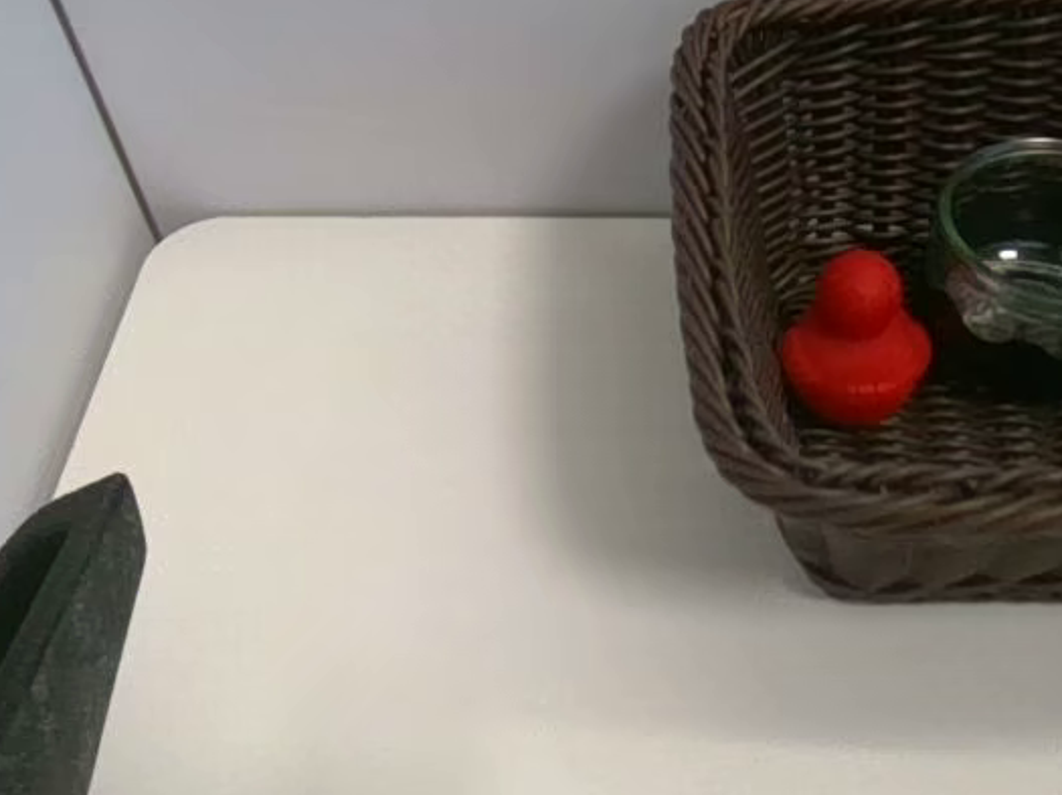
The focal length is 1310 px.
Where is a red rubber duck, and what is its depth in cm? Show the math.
Location: (852, 348)
Endpoints: (820, 416), (899, 275)
Size in the image = sqrt((899 - 820)^2 + (416 - 275)^2) = 162 px
True size ≈ 4.9 cm
Depth = focal length * true size / size in the image = 1310 * 4.9 / 162 = 39.6 cm
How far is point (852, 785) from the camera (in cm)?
37.0
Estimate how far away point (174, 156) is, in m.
0.506
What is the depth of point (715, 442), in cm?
31.7
